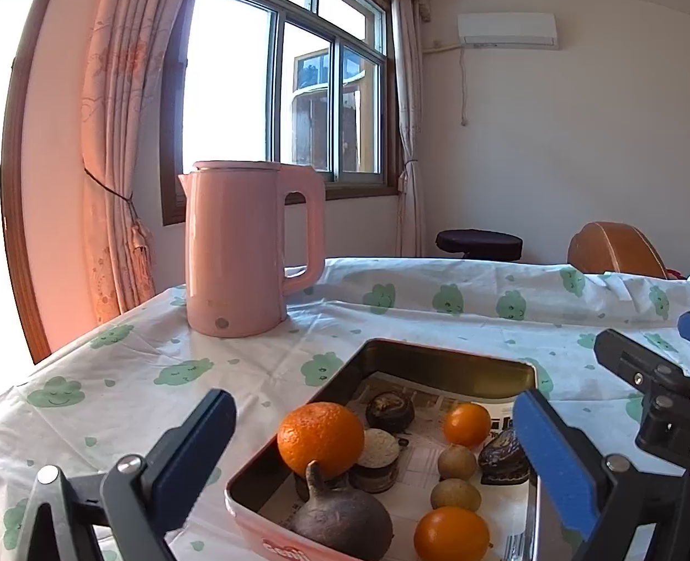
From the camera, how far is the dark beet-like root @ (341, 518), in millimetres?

120 mm

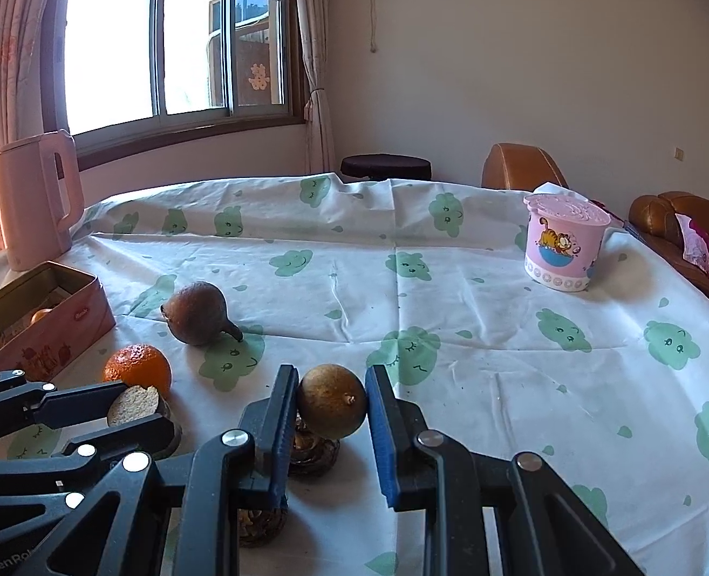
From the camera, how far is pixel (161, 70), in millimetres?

1112 mm

